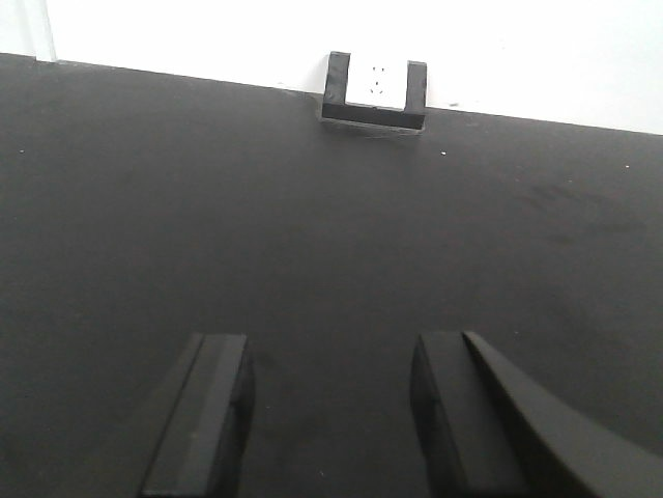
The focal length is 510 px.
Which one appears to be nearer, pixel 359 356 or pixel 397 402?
pixel 397 402

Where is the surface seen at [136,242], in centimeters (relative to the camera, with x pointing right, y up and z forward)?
(-18.3, -0.8, 48.3)

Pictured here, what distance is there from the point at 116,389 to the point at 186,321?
74 mm

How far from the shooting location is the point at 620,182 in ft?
2.231

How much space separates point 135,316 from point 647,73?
0.779 meters

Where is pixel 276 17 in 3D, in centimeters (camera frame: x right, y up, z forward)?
(-8.2, 31.6, 75.4)

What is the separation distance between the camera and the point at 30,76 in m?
0.747

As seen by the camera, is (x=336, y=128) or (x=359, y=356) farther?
(x=336, y=128)

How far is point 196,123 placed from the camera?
0.687 m

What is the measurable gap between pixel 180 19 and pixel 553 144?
577 millimetres

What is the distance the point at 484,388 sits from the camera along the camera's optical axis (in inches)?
3.77

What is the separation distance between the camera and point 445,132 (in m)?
0.748

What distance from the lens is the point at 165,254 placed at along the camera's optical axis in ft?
1.551

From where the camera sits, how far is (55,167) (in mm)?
568

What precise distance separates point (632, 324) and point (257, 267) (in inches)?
13.46

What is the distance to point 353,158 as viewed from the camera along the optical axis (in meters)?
0.658

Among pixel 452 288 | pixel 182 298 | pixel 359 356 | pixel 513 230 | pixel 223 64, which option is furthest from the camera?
pixel 223 64

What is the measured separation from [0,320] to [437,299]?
35.5 cm

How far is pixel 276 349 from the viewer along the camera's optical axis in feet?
1.312

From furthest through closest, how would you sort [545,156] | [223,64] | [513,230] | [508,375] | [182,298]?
[223,64], [545,156], [513,230], [182,298], [508,375]

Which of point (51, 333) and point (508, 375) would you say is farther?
point (51, 333)

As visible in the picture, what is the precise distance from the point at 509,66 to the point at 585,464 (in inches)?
31.31

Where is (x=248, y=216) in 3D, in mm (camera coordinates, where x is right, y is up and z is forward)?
(-87, 18, 535)
